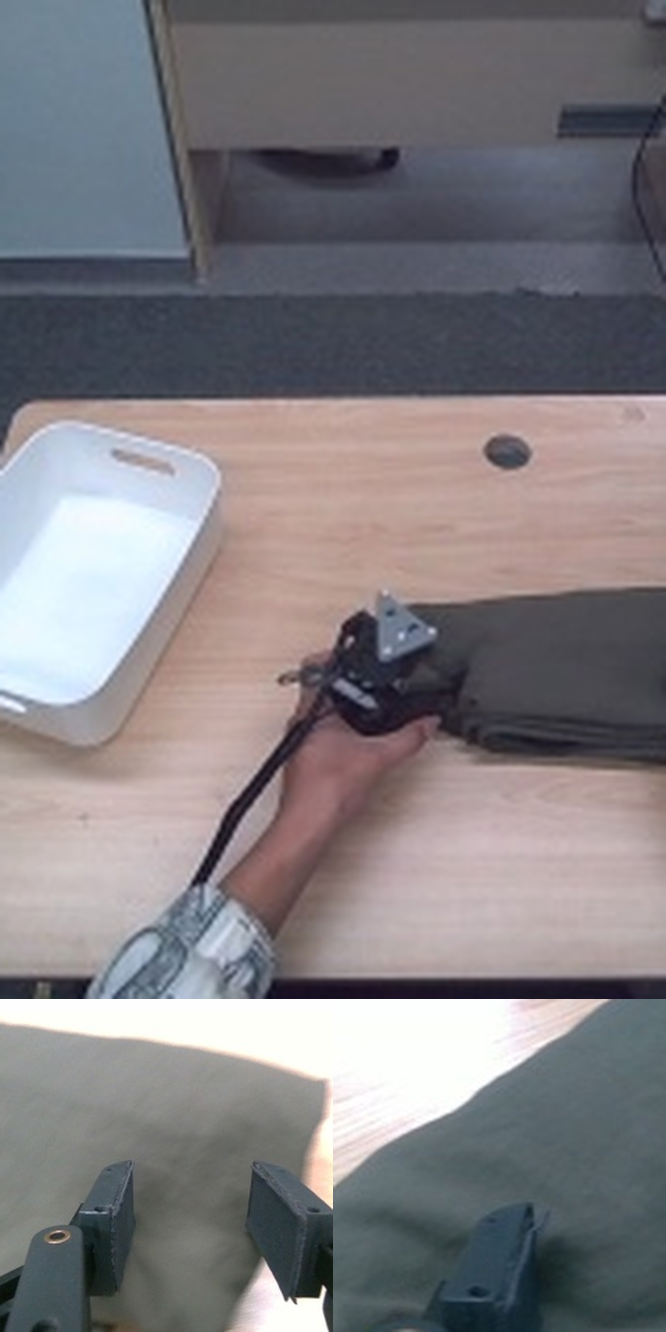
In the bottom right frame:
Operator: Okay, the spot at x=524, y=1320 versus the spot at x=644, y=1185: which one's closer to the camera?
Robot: the spot at x=524, y=1320
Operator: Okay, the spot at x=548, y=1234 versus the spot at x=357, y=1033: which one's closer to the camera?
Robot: the spot at x=548, y=1234
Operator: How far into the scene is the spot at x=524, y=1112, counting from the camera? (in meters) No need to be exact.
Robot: around 0.15 meters
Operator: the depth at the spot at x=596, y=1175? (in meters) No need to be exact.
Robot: around 0.14 meters
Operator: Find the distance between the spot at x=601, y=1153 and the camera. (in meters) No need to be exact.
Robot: around 0.14 meters
